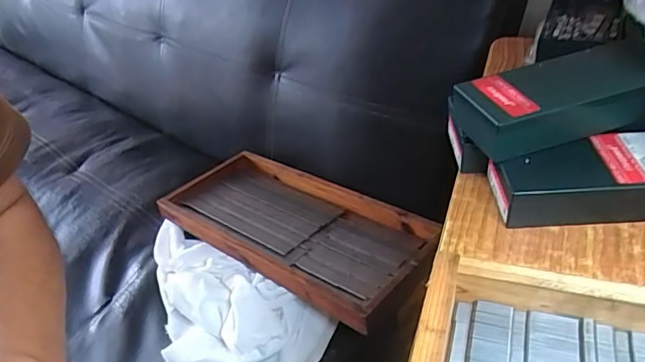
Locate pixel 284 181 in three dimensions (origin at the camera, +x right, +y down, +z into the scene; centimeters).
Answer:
(-6.9, 0.1, 91.5)

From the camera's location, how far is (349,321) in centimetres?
61.6

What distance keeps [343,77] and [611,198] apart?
1.789 ft

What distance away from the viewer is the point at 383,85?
76.9cm

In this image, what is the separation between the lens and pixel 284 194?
0.889m

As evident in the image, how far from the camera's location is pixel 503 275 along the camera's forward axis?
260mm

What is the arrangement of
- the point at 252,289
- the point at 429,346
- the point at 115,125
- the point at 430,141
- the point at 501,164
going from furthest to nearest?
the point at 115,125 > the point at 430,141 > the point at 252,289 > the point at 501,164 > the point at 429,346

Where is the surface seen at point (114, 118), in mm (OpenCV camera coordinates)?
(-557, -168, 1352)

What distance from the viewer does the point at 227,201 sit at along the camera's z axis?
0.873 meters

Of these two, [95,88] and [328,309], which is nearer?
[328,309]

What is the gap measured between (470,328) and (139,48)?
1.155 m

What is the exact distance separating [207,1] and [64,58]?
75.3 centimetres

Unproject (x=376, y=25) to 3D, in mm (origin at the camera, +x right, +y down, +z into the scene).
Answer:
(88, -253, 823)

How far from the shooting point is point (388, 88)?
0.764 m

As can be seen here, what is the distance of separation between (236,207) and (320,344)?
0.286 meters

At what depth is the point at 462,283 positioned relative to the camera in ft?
0.878

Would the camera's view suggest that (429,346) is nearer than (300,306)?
Yes

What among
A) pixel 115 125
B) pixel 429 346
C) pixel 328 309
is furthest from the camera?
pixel 115 125

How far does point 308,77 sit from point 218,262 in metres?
0.341

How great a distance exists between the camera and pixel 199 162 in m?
1.159

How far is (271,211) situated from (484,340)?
60.1 centimetres

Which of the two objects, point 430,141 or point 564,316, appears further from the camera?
point 430,141

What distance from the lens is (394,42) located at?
0.776 meters
